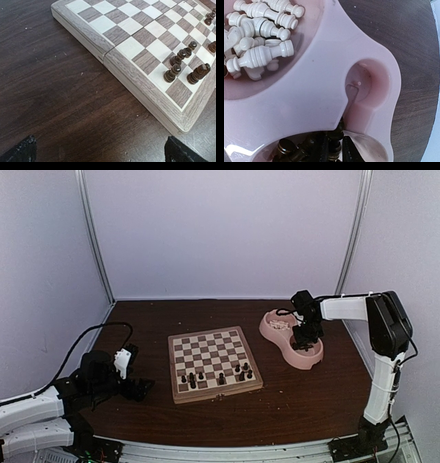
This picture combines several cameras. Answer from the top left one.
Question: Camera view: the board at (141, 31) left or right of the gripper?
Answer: Right.

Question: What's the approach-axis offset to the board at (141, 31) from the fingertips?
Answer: 162 millimeters.

